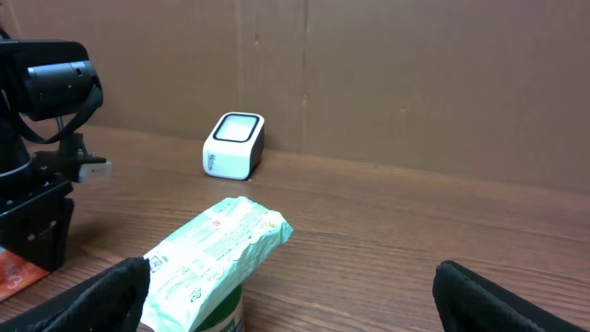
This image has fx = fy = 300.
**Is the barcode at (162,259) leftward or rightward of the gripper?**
left

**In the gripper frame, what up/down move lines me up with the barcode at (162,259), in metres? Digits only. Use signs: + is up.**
-0.069

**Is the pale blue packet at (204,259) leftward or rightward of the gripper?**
left

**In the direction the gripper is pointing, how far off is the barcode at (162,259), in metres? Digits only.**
0.082

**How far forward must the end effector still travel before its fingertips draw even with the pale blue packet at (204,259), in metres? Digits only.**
0.083

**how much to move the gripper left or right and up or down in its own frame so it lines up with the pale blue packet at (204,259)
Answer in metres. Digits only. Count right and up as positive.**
(-0.060, -0.070)

